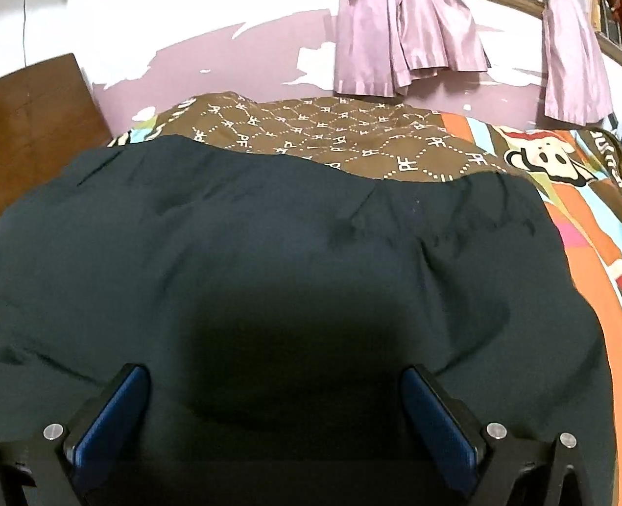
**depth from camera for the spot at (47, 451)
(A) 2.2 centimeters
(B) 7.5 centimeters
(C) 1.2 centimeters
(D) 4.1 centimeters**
(D) 4.1 centimeters

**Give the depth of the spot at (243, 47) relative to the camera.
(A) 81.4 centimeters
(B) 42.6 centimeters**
(A) 81.4 centimeters

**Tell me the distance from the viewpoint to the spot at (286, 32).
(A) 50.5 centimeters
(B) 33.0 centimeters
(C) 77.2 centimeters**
(C) 77.2 centimeters

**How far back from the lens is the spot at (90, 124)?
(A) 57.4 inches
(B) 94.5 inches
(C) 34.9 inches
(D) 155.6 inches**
(C) 34.9 inches

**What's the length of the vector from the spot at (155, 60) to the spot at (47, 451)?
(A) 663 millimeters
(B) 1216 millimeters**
(B) 1216 millimeters

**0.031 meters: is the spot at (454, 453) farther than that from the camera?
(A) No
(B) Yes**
(B) Yes

